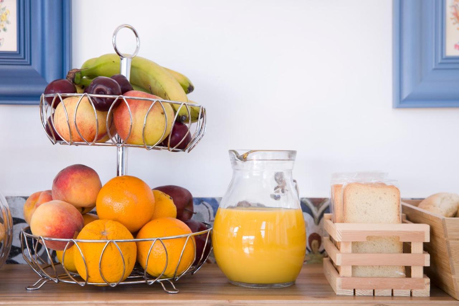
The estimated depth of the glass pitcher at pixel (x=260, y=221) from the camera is 84.1 centimeters.
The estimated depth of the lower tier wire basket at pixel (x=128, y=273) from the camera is 81.9 centimeters.
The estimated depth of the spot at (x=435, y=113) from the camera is 104.9 centimeters.
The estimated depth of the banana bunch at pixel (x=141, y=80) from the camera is 93.6 centimeters.
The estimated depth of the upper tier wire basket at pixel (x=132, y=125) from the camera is 81.1 centimeters.
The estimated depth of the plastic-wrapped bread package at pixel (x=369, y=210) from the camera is 86.3 centimeters.
